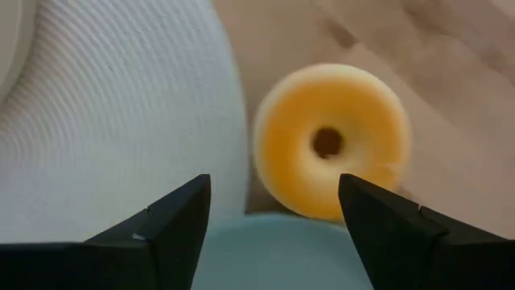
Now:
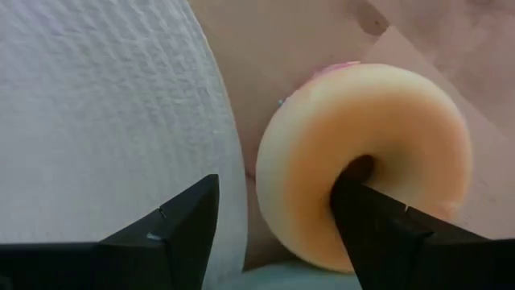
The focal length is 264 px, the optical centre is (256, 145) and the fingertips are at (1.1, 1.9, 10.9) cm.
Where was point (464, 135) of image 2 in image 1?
[402, 115]
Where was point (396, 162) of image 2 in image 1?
[348, 133]
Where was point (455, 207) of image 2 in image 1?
[394, 167]
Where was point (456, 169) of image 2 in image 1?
[393, 139]
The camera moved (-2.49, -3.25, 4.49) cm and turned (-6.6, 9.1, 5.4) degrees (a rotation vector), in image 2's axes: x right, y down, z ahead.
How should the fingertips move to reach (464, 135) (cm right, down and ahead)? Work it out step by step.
In image 1: (402, 115)
Lens distortion: small
With the camera's turn undone = (402, 115) rotated by (6.6, -9.1, -5.4) degrees = (349, 76)
Parallax in x = 349 - 464 = -115 px
Pixels from centre = 349 - 256 = 93 px
Depth = (focal length × move right - pixels from centre × move ahead) / parallax = (264 × (-2.49) - 93 × 4.49) / (-115) = (-657.36 - 417.57) / (-115) = -1074.93 / (-115) = 9.3 cm
Right of the camera = (x - centre x) × depth / focal length = (464 - 256) × 9.3 / 264 = 7.3 cm
Down from the camera = (y - centre y) × depth / focal length = (135 - 145) × 9.3 / 264 = -0.4 cm
Offset = (right, down, depth) - fingertips = (7.3, -0.4, 9.3) - (1.1, 1.9, 10.9) = (6.2, -2.3, -1.6) cm
Is that point where the fingertips would close? no
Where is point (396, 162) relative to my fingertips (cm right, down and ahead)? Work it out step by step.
In image 1: (348, 133)
Lens distortion: small
With the camera's turn undone = (348, 133) rotated by (6.6, -9.1, -5.4) degrees = (301, 97)
Parallax in x = 301 - 396 = -95 px
Pixels from centre = 301 - 256 = 45 px
Depth = (focal length × move right - pixels from centre × move ahead) / parallax = (264 × (-2.49) - 45 × 4.49) / (-95) = (-657.36 - 202.05) / (-95) = -859.41 / (-95) = 9.0 cm
Right of the camera = (x - centre x) × depth / focal length = (396 - 256) × 9.0 / 264 = 4.8 cm
Down from the camera = (y - centre y) × depth / focal length = (162 - 145) × 9.0 / 264 = 0.6 cm
Offset = (right, down, depth) - fingertips = (4.8, 0.6, 9.0) - (1.1, 1.9, 10.9) = (3.7, -1.3, -1.9) cm
Is that point where the fingertips would close? no
